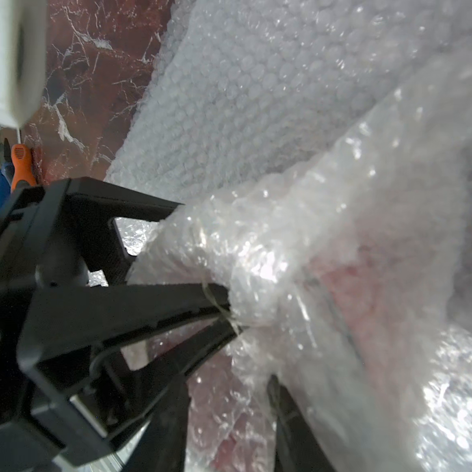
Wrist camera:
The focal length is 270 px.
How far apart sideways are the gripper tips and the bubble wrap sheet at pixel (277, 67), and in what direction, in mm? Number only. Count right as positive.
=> 30
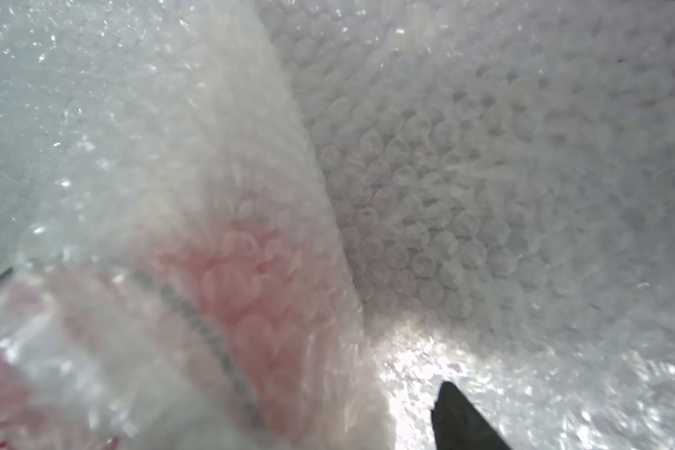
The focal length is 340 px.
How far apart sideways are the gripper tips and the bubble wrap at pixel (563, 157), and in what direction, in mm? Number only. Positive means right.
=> 85
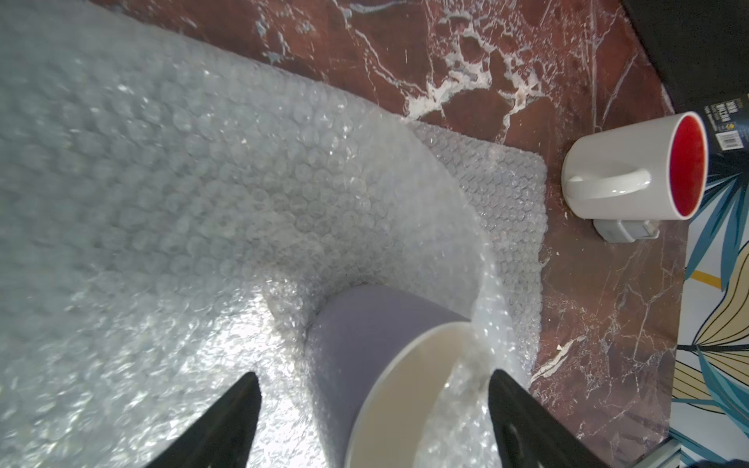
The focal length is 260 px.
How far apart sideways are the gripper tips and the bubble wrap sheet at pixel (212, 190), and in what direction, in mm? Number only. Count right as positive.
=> -86
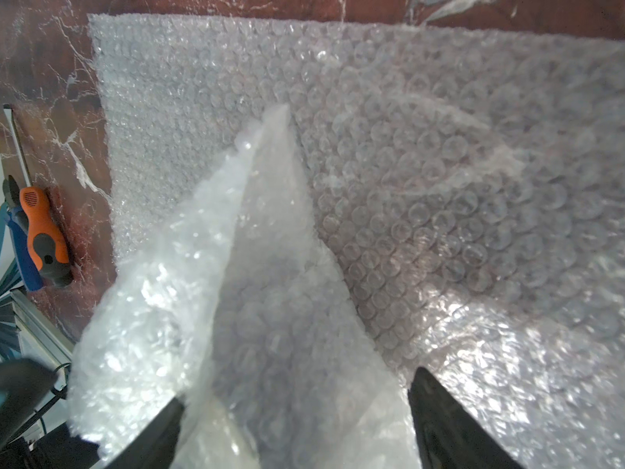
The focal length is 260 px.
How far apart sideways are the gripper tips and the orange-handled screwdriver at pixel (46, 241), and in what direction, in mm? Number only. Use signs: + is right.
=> -302
